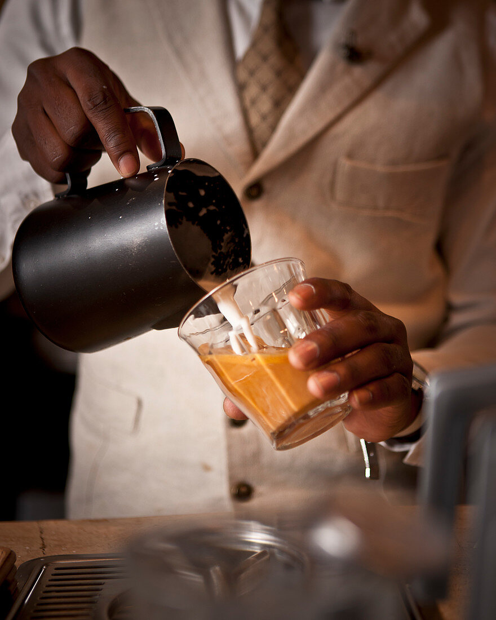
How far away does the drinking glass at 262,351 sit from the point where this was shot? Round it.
41 centimetres.

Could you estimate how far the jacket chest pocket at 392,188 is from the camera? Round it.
63 centimetres.

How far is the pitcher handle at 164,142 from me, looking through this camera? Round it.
45 centimetres.

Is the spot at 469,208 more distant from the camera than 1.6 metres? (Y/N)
N.

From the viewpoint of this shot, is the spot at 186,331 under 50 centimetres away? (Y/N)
Y.

